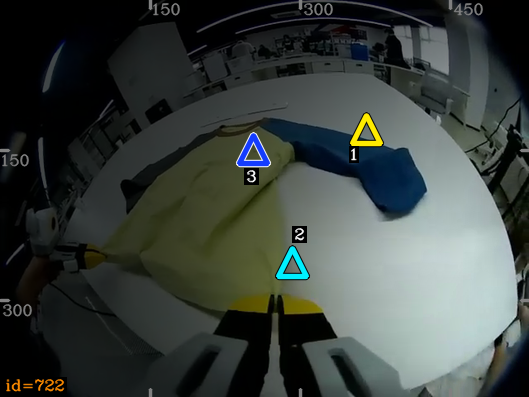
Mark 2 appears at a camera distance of 170 mm.
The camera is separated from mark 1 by 284 mm.
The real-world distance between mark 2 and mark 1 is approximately 298 mm.
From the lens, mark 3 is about 303 mm away.
